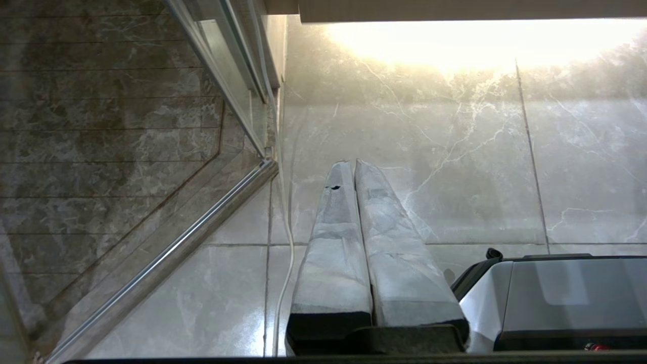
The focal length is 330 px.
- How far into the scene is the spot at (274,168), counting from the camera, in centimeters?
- About 69.5 cm.
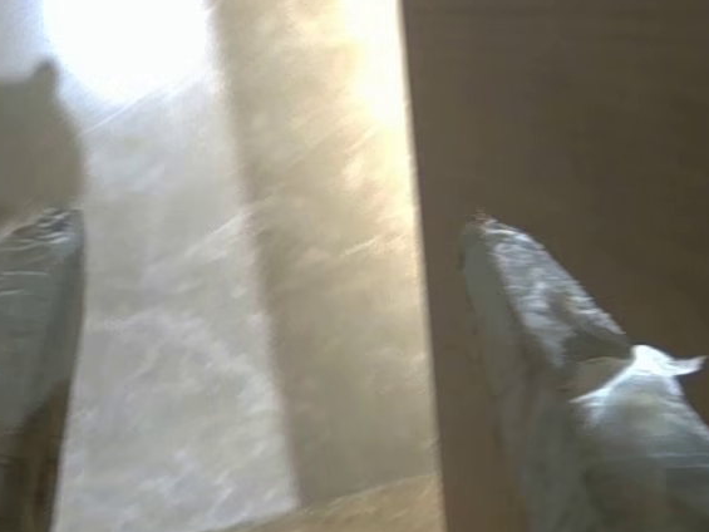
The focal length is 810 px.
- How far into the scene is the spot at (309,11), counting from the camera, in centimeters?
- About 65.5 cm.
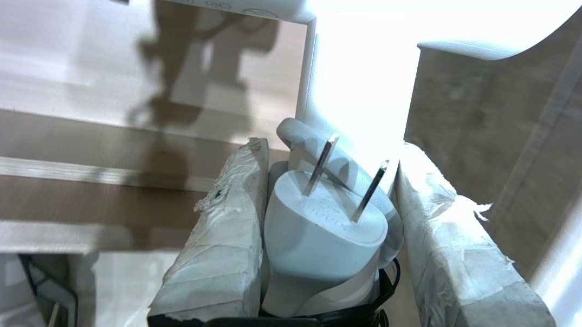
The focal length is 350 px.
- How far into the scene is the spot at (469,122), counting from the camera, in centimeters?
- About 38.2 cm.
